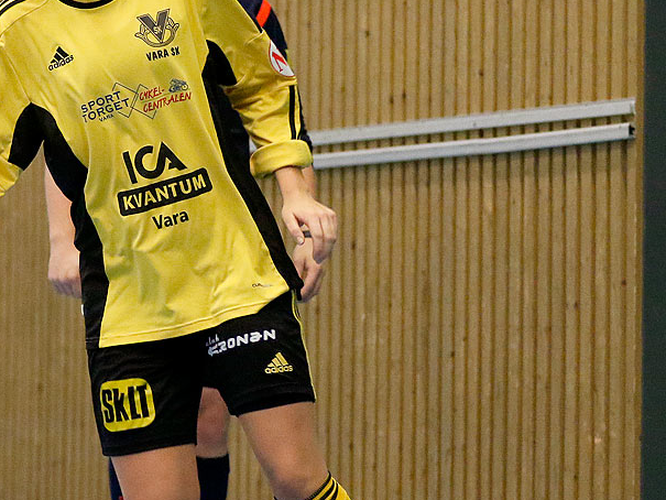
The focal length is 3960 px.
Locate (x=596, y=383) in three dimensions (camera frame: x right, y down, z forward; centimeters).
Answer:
(82, 42, 1238)

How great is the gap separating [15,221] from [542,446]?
546 centimetres

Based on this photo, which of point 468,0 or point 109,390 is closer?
point 109,390

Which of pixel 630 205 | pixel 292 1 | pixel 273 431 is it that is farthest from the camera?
pixel 292 1

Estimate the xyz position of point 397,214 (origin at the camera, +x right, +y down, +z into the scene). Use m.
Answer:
(0.23, -0.13, 13.88)

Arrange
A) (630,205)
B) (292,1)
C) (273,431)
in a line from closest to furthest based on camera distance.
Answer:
(273,431) < (630,205) < (292,1)

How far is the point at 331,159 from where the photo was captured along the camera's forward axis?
14394mm

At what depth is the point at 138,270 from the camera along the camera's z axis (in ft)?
27.3

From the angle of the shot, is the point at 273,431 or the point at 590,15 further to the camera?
the point at 590,15

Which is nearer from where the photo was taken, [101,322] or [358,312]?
[101,322]

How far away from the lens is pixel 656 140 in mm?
12134

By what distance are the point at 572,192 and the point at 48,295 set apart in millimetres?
5161

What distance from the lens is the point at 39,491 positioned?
1753 cm

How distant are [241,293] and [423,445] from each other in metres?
5.49

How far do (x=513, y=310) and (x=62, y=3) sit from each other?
4.87 m

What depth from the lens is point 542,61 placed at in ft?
41.9

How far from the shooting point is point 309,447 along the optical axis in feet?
26.6

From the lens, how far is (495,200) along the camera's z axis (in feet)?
42.9

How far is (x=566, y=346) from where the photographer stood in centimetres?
1260

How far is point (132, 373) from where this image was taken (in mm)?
8284

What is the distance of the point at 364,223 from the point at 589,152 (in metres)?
1.89

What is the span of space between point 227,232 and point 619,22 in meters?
4.17

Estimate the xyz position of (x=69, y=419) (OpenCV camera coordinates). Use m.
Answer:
(-1.14, 0.73, 17.08)
